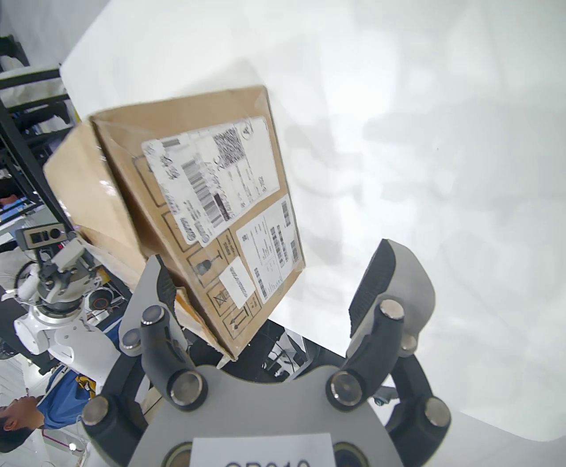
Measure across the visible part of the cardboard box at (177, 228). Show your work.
True size ≈ 17.3 cm
Endpoints: (149, 103), (199, 324)
Size in the image = √((199 - 149)² + (324 - 103)²) = 227 px
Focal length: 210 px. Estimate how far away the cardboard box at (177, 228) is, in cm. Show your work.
Depth = focal length · true size / size in the image = 210 · 17.3 / 227 = 16.0 cm
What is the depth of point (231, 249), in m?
0.198
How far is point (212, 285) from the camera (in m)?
0.188
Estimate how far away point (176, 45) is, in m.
0.236
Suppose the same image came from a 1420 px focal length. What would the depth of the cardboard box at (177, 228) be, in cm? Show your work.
Depth = focal length · true size / size in the image = 1420 · 17.3 / 227 = 108.2 cm
